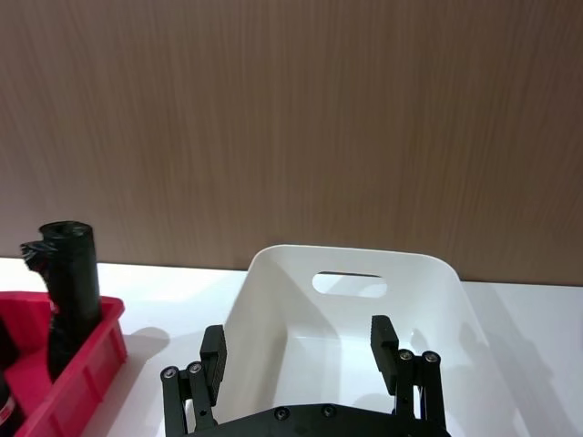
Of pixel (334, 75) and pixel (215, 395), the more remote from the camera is pixel (334, 75).
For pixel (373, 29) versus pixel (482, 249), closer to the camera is pixel (373, 29).
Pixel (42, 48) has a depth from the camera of 0.42 metres.
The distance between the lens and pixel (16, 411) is 0.27 metres.
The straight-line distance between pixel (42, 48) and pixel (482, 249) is 0.61 metres.
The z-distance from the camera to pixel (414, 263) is 0.36 metres.
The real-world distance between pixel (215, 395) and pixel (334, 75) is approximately 0.36 metres.
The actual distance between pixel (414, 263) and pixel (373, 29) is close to 0.25 metres.
